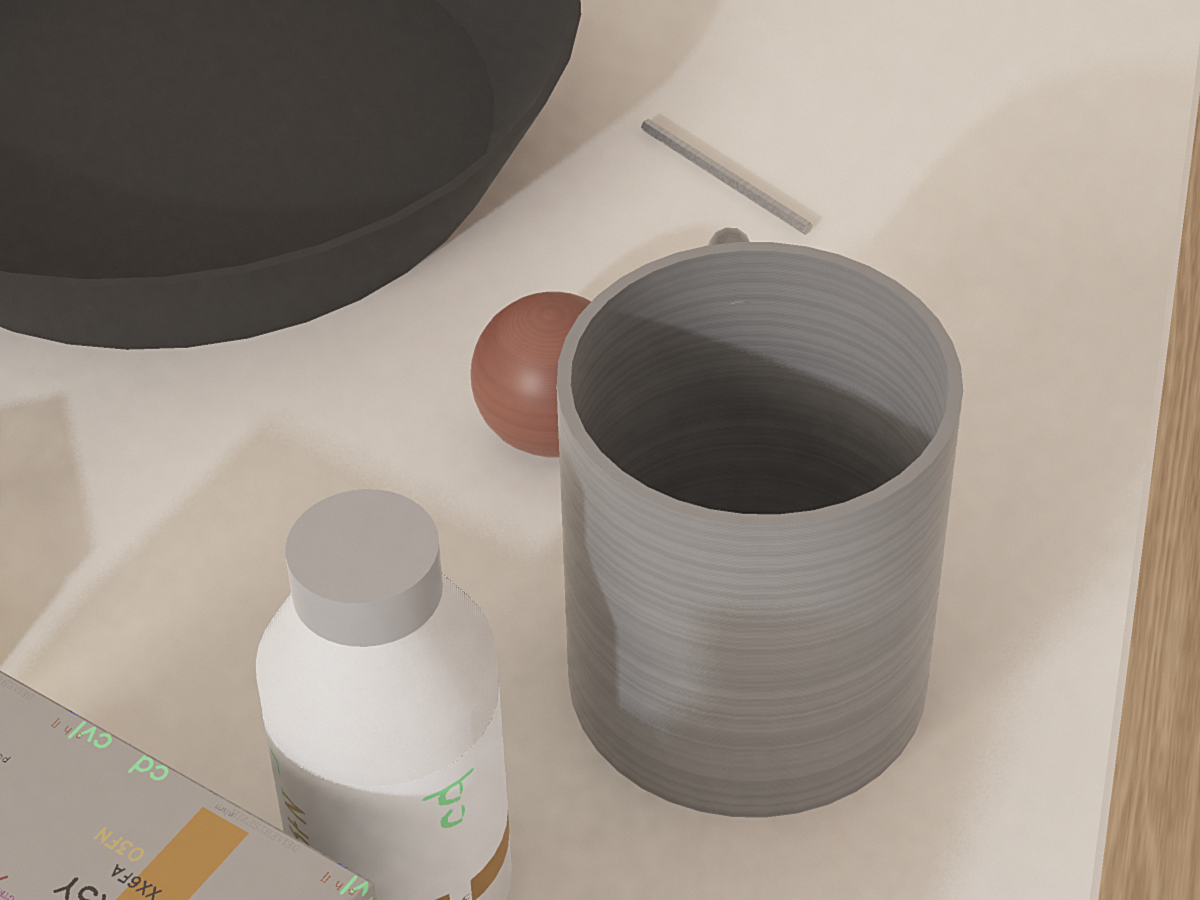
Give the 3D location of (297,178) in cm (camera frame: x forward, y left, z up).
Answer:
(74.4, 8.8, 7.9)

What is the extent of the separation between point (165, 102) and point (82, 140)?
2.9 cm

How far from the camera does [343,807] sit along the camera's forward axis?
20.49 inches

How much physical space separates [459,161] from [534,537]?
0.147m

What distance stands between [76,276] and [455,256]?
0.106 meters

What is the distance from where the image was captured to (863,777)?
23.26 inches

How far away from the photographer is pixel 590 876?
57.8 cm

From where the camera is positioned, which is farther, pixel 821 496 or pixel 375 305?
pixel 375 305

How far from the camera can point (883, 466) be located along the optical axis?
602 millimetres

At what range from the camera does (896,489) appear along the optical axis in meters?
0.523

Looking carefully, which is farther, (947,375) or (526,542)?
(526,542)

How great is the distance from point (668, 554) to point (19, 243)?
27.7 centimetres

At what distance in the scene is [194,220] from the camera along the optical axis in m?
0.732

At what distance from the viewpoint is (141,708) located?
0.613 metres

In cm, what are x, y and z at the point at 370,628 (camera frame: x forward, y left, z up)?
(49.4, 4.4, -3.4)

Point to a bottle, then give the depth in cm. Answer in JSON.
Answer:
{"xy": [386, 705], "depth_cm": 50.3}

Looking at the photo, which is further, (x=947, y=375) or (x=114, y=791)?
(x=947, y=375)

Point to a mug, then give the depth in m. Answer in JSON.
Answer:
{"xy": [754, 606], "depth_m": 0.535}

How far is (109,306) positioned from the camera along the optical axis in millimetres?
666
